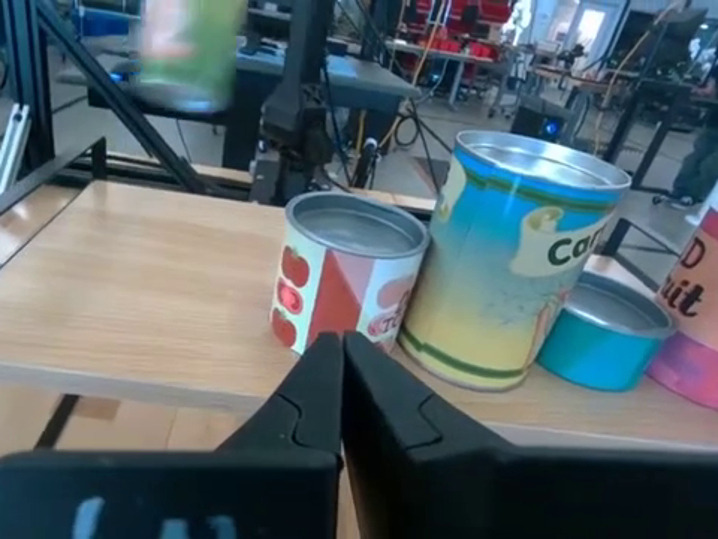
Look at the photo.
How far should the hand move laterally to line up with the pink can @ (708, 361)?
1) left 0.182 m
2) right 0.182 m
2
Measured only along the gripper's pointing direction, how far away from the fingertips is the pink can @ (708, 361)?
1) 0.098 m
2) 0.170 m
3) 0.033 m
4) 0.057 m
1
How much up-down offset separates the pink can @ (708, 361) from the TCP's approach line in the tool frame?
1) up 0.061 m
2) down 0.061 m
2
